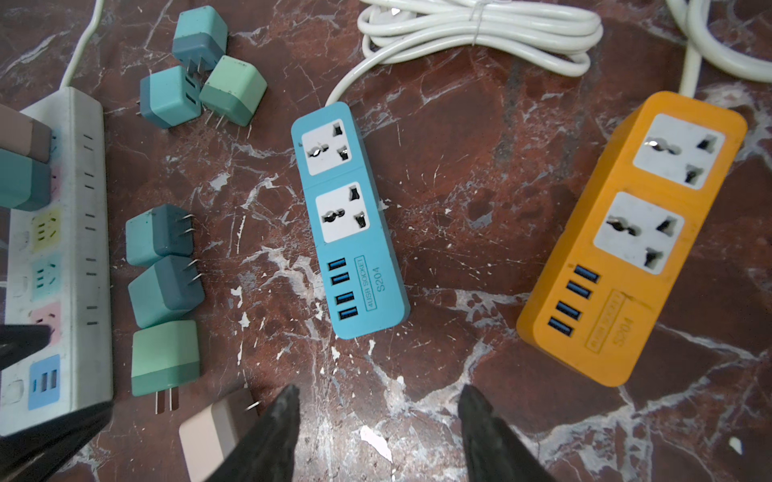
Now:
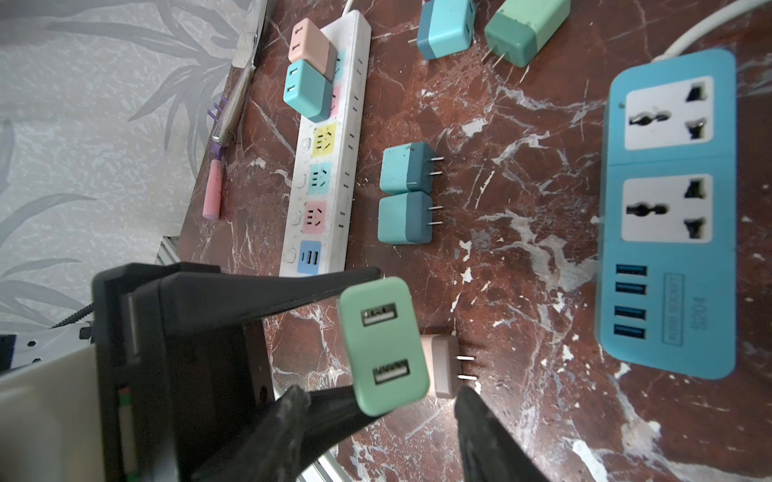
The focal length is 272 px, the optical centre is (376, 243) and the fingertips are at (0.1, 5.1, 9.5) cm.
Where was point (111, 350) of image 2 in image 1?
out of view
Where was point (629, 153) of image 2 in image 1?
[313, 177]
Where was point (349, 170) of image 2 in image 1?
[93, 254]
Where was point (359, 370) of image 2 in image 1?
out of view
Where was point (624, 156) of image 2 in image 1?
[311, 180]
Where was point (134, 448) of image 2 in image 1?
out of view
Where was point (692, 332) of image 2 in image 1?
[379, 295]
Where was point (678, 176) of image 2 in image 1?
[342, 187]
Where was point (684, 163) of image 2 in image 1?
[343, 177]
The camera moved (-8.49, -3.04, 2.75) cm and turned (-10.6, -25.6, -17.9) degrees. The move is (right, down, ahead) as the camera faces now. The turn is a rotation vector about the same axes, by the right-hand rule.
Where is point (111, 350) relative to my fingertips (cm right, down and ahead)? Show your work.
Same point in image 1: out of view, so can't triangulate
Estimated depth ≈ 9.4 cm
Right of the camera ≈ -9.2 cm
Down from the camera ≈ 3.5 cm
From the fingertips = (right, down, depth) − fingertips = (-9.2, 3.5, 9.4) − (0.1, 5.1, 9.5) = (-9.3, -1.6, -0.1) cm
Between the fingers? no
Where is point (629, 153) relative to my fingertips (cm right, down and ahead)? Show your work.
Same point in image 1: (313, 177)
Lens distortion: small
Without the rotation = (313, 177) rotated by (10.6, 25.6, 17.9) degrees = (469, 121)
Disparity in x = 469 − 629 = -160 px
Pixels from centre = 469 − 376 = 93 px
Depth = (focal length × move right − pixels from centre × move ahead) / disparity = (272 × (-8.49) − 93 × 2.75) / (-160) = (-2309.28 − 255.75) / (-160) = -2565.03 / (-160) = 16.0 cm
Right of the camera ≈ 15.0 cm
Down from the camera ≈ -5.0 cm
From the fingertips = (right, down, depth) − fingertips = (15.0, -5.0, 16.0) − (0.1, 5.1, 9.5) = (14.9, -10.1, 6.5) cm
Between the fingers? no
